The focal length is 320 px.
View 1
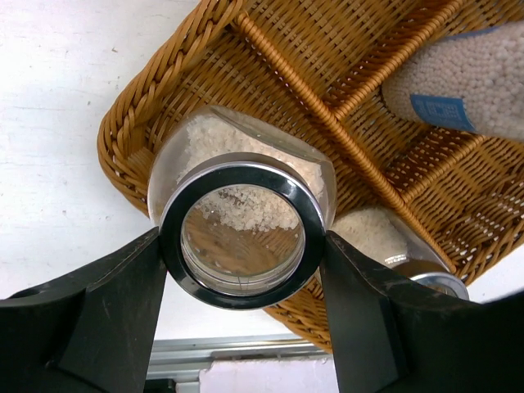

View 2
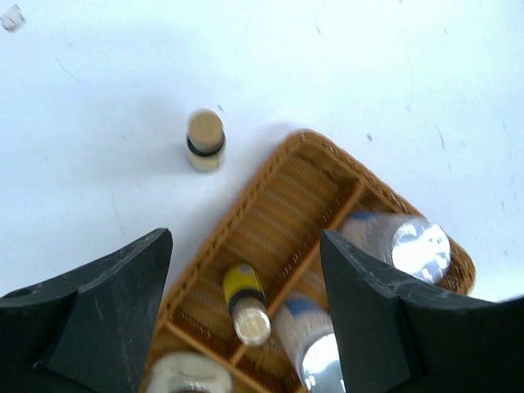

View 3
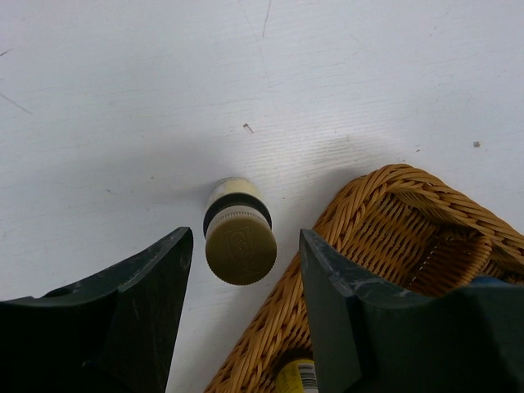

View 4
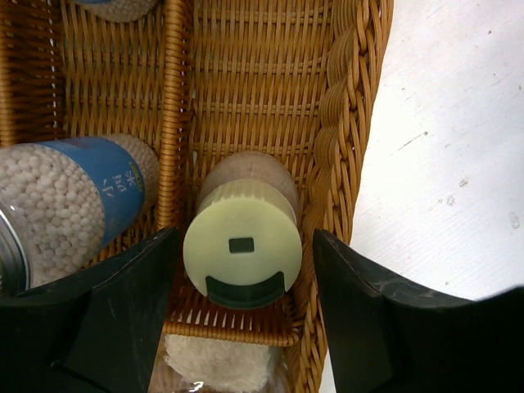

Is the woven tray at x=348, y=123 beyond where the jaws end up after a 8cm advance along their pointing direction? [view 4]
No.
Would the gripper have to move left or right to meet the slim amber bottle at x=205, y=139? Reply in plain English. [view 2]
The side of the gripper that the slim amber bottle at x=205, y=139 is on is the left.
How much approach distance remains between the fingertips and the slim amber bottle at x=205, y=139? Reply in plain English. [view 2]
The forward distance from the fingertips along the approach axis to the slim amber bottle at x=205, y=139 is 12.2cm.
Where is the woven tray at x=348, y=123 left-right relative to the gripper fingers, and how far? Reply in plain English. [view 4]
Relative to the jaws, the side-to-side position of the woven tray at x=348, y=123 is 5.3cm right.
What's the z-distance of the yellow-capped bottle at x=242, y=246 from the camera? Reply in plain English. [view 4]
The yellow-capped bottle at x=242, y=246 lies at roughly 11.9cm from the camera.
